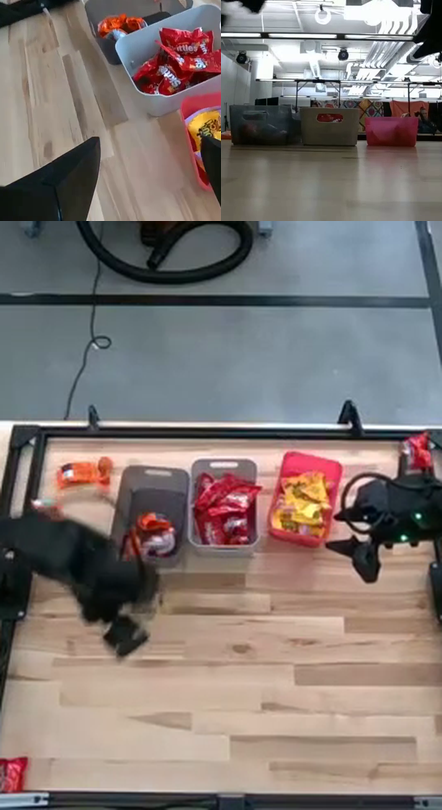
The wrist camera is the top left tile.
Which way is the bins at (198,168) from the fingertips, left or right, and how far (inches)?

3 in right, approximately.

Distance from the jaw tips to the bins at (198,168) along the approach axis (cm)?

Approx. 12 cm.

